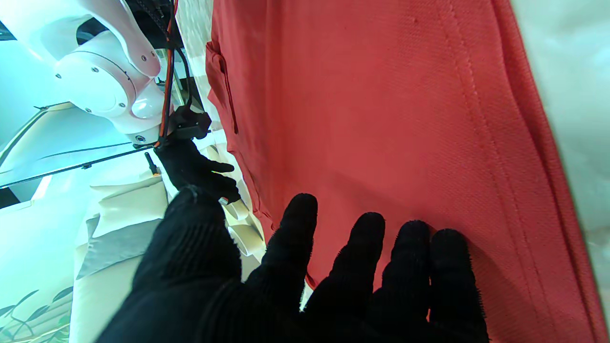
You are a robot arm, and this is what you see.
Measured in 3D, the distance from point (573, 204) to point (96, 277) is 0.791 metres.
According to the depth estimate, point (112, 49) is 0.292 metres from the camera.
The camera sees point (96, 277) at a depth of 0.590 metres.
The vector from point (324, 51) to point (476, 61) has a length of 0.095 metres.
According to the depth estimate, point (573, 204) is 0.090 metres from the camera.
